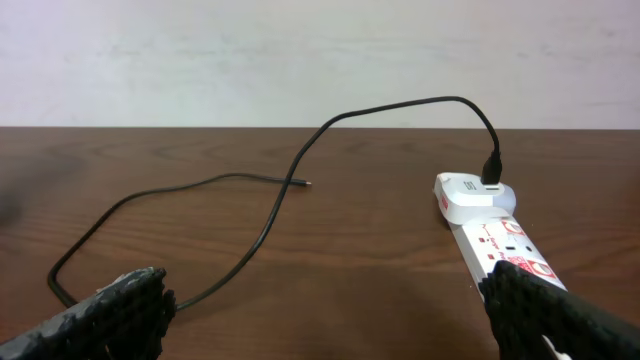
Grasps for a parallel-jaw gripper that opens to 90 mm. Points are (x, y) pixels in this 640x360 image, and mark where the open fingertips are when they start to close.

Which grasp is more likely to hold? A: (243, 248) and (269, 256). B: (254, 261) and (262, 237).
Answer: A

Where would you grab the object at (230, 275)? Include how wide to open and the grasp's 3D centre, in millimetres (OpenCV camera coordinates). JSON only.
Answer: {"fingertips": [[245, 249], [266, 257]], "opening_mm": 27, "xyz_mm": [-63, 76, 331]}

